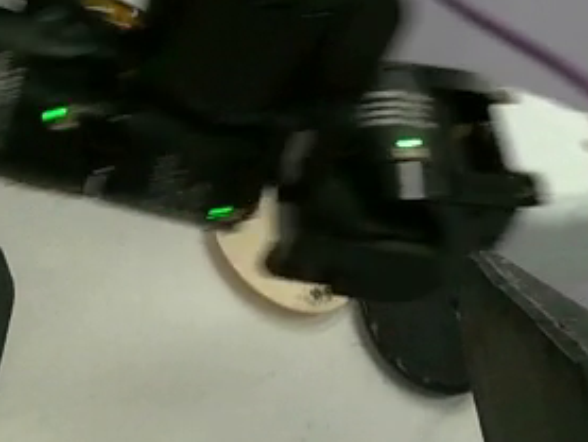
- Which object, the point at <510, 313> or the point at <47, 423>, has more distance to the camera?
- The point at <47, 423>
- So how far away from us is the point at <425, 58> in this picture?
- ~0.954 metres
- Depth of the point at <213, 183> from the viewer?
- ~0.263 metres
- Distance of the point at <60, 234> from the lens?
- ~0.620 metres
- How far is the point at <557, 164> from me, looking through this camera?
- ~0.293 metres
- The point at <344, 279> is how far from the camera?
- ~0.278 metres
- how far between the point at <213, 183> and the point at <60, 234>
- ~0.387 metres
